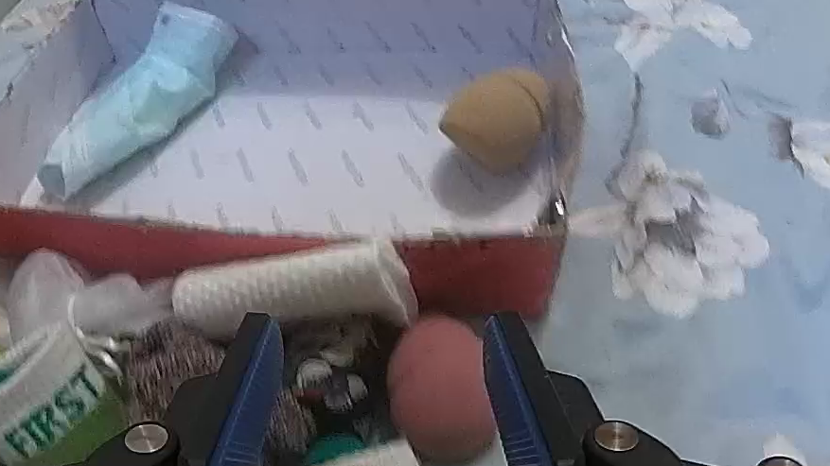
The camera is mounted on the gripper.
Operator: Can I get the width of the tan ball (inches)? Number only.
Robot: 1.5
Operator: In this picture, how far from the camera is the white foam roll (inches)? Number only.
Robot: 6.6
